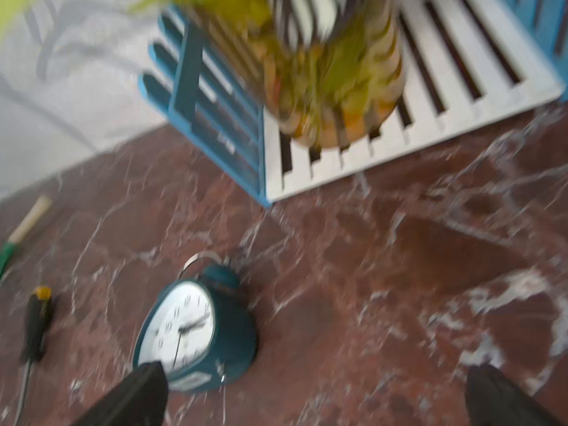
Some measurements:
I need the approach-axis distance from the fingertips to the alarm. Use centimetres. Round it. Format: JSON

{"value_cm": 12}

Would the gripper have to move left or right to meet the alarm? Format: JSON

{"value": "left"}

